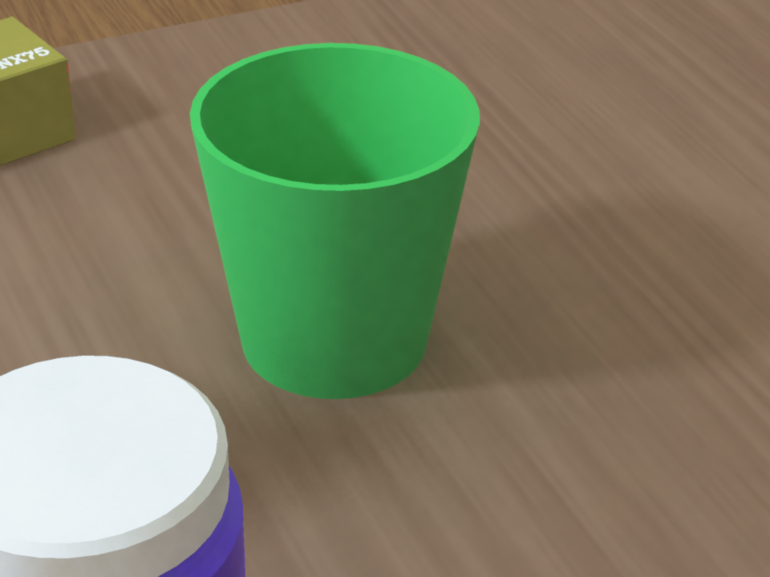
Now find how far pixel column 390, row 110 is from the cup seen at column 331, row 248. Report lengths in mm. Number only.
76
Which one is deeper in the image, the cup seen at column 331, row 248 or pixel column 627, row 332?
pixel column 627, row 332
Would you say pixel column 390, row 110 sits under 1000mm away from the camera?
Yes.
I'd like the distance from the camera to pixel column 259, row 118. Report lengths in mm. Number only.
552
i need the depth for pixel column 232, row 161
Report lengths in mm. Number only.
494
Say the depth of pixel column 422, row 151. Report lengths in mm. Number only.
554
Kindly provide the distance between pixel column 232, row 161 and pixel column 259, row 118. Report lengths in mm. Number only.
61
